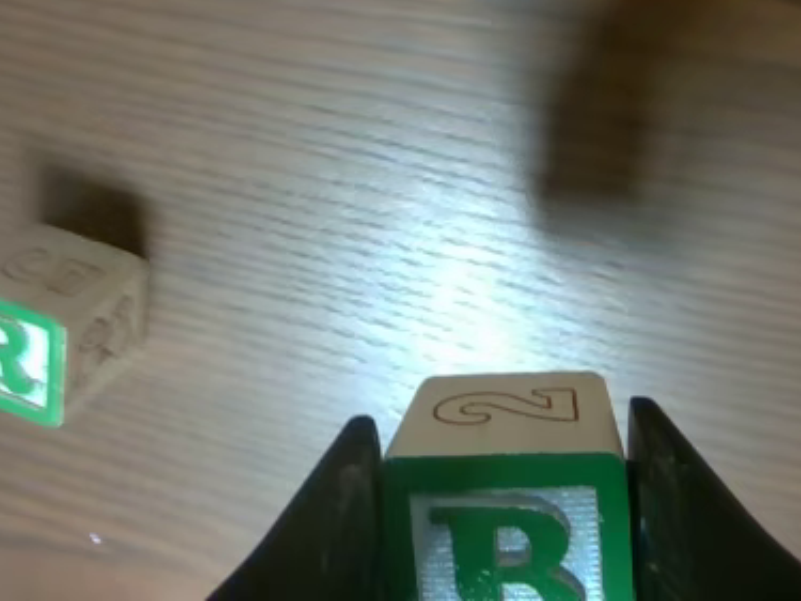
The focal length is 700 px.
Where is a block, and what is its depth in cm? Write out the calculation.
Position in the image: (503, 469)
Endpoints: (383, 486), (626, 486)
Span in pixels = 626 - 383 = 243 px
Physical span ≈ 2.8 cm
Distance from the camera = focal length * physical span / span in pixels = 700 * 2.8 / 243 = 8.1 cm
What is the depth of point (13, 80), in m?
0.157
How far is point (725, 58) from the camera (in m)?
0.131
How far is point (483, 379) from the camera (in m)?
0.104
